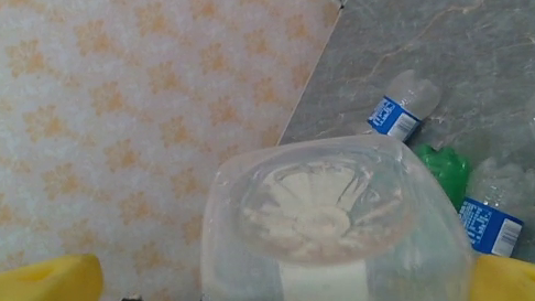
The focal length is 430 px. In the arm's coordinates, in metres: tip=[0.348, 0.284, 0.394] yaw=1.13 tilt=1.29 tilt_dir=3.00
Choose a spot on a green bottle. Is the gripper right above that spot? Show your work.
Green bottle: pixel (450, 169)
Spot straight below the gripper: (289, 276)
Gap right in the picture ≈ -0.081 m (as if seen from straight overhead; perspective puts the point's pixel right of the landing spot)
Gap up in the picture ≈ 0.214 m
Picture right, in the arm's axes = (cos(yaw), sin(yaw)) = (cos(1.13), sin(1.13)) = (0.427, 0.904)
Picture up, in the arm's axes = (-sin(yaw), cos(yaw)) = (-0.904, 0.427)
Move = gap right × picture right + gap up × picture up = -0.081 × (0.427, 0.904) + 0.214 × (-0.904, 0.427) = (-0.228, 0.018) m
Target = tip + move = (0.348, 0.284) + (-0.228, 0.018) = (0.120, 0.302) m
Distance to move = √((-0.228)² + 0.018²) = 0.229 m
Lined up (within 0.02 m)? 0.229 ≥ 0.02, so no
